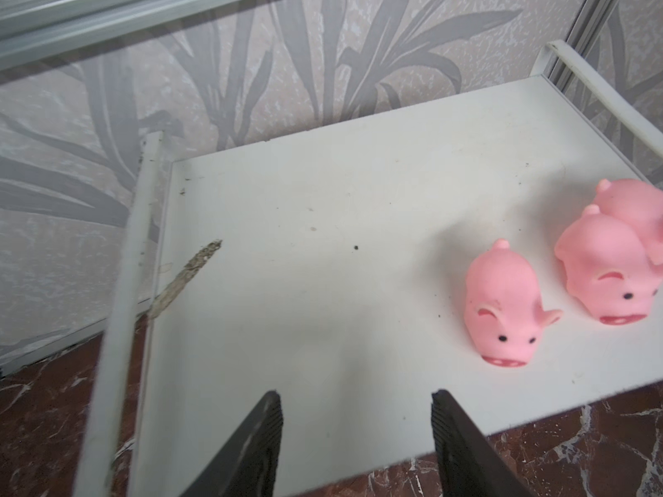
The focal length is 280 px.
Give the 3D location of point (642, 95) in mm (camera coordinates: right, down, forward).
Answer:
(542, -249, 436)

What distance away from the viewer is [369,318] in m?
0.139

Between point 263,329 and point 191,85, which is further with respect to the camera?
point 191,85

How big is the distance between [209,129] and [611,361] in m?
0.444

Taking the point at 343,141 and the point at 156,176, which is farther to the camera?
the point at 343,141

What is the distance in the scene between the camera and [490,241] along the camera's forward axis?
0.148 m

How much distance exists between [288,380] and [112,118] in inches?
14.42

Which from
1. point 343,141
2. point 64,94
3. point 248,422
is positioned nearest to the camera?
point 248,422

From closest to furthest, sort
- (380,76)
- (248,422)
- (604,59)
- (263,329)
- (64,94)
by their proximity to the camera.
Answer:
(248,422) < (263,329) < (64,94) < (380,76) < (604,59)

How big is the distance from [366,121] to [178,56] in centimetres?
24.5

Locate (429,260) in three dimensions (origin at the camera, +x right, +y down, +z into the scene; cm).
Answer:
(5.4, 0.6, 14.8)

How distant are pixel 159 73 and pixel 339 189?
0.281 metres

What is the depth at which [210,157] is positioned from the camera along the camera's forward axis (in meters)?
0.214

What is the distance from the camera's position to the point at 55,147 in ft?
1.130

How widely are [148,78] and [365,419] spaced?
38.4 centimetres

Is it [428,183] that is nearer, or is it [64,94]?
[428,183]

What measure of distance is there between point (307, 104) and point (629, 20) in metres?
0.550

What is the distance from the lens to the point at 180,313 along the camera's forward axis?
0.517ft

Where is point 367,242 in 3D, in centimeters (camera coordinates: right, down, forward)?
(2.1, -0.3, 16.0)

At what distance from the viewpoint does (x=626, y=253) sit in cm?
10.8

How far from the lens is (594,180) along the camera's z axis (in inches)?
6.10

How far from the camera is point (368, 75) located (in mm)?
413

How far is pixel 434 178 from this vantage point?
0.174 m
